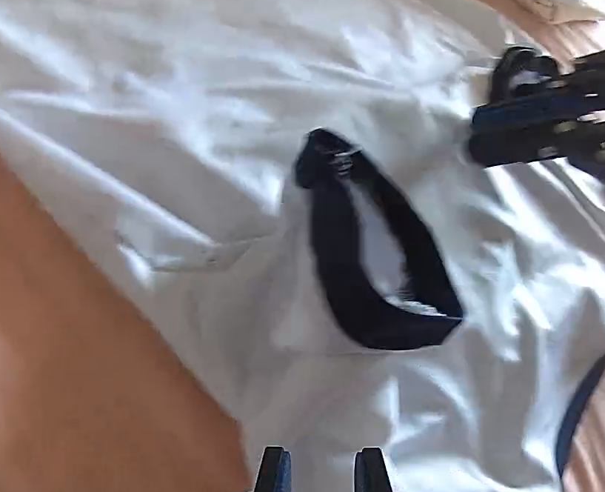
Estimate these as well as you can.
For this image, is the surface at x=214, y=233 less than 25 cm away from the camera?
yes
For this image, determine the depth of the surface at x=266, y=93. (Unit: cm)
22 cm
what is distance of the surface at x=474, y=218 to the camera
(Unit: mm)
215 mm
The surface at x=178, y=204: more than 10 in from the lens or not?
no
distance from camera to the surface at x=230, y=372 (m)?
0.15 m
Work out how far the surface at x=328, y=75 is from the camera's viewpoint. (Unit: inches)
9 in
